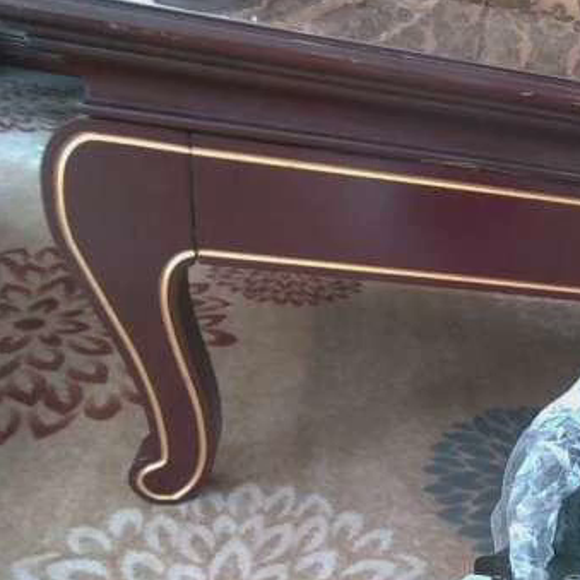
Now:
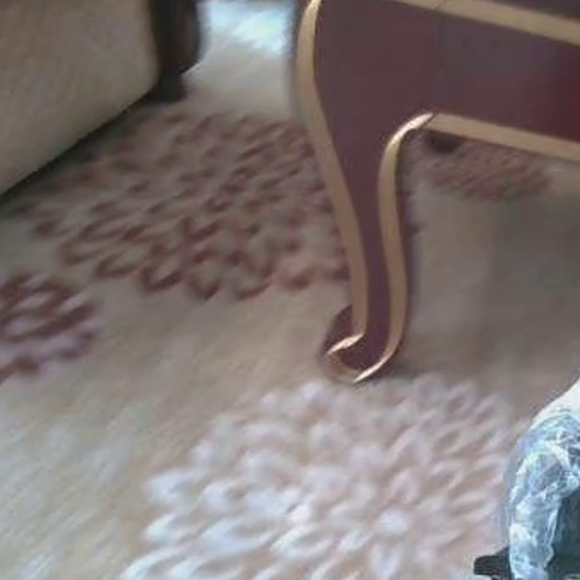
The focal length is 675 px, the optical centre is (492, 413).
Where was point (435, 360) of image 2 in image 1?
[253, 468]
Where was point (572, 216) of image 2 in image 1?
[387, 310]
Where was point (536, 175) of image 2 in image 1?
[351, 275]
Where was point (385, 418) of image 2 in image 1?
[204, 534]
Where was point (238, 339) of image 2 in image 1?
[40, 478]
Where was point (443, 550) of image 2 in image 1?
out of view
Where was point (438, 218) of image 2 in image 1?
[254, 328]
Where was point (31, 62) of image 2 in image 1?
out of view
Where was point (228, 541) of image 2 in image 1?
out of view
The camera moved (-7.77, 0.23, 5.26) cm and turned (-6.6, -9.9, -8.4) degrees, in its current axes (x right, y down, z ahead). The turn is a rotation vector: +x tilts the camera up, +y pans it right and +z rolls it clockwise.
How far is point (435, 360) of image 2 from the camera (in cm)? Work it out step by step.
Match in image 1: (253, 468)
Lens distortion: small
With the camera's turn undone = (253, 468) rotated by (6.6, 9.9, 8.4) degrees = (378, 364)
Shift in x = 378 - 435 = -57 px
Pixels from centre = 378 - 492 = -114 px
Depth = (focal length * move right - pixels from centre * move ahead) / shift = (675 * (-7.77) - (-114) * 5.26) / (-57) = (-5244.75 - (-599.64)) / (-57) = -4645.11 / (-57) = 81.5 cm
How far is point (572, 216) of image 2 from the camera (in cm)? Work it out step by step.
Match in image 1: (387, 310)
Lens distortion: small
With the camera's turn undone = (387, 310) rotated by (6.6, 9.9, 8.4) degrees = (525, 224)
Shift in x = 525 - 572 = -47 px
Pixels from centre = 525 - 492 = 33 px
Depth = (focal length * move right - pixels from centre * move ahead) / shift = (675 * (-7.77) - 33 * 5.26) / (-47) = (-5244.75 - 173.58) / (-47) = -5418.33 / (-47) = 115.3 cm
